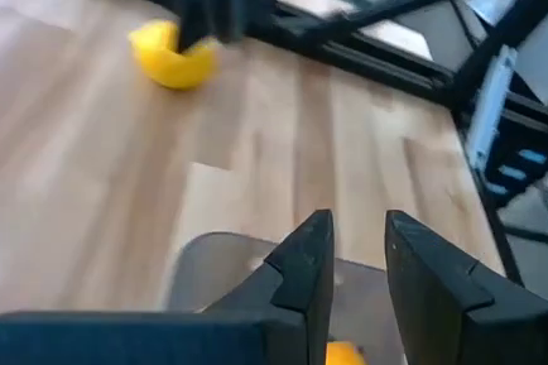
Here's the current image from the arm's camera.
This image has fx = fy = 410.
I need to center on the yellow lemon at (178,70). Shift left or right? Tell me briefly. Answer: Going by the photo, left.
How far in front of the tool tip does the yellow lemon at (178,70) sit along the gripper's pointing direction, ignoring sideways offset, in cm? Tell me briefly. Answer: About 26.4 centimetres along the axis.
